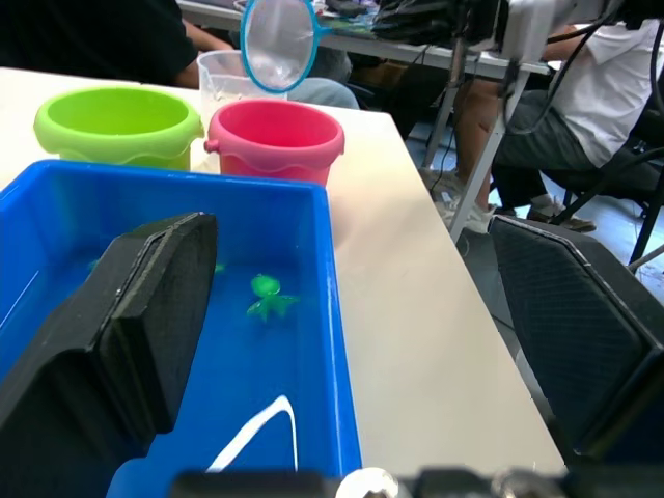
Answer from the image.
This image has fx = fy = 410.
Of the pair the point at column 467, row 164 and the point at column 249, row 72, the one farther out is the point at column 467, row 164.
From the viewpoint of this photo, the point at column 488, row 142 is 1305 millimetres away.
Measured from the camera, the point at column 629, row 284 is 64 millimetres away.
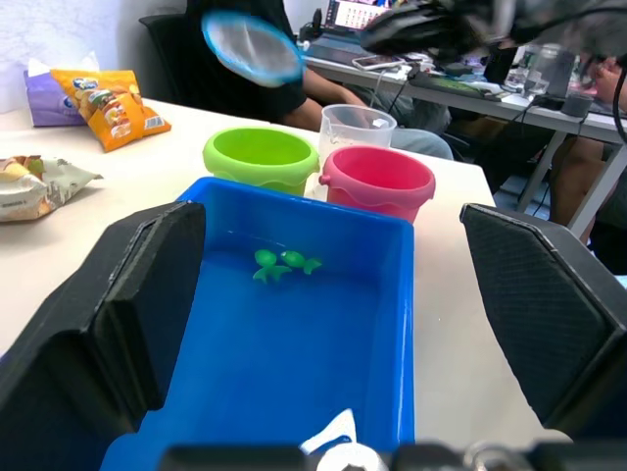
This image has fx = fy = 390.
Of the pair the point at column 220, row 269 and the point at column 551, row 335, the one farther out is the point at column 220, row 269.
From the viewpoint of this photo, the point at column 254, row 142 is 445 millimetres away.
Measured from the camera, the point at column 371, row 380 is 258 millimetres away.
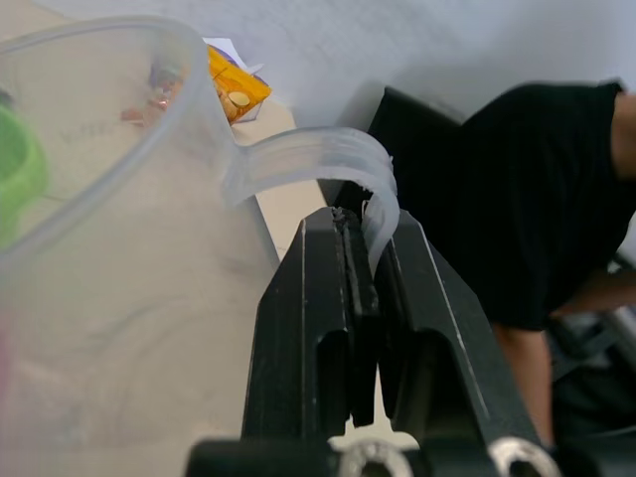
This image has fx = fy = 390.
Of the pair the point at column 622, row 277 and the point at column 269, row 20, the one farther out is the point at column 622, row 277.
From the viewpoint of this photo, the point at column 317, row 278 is 64 millimetres away.
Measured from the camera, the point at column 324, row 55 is 734 millimetres away.
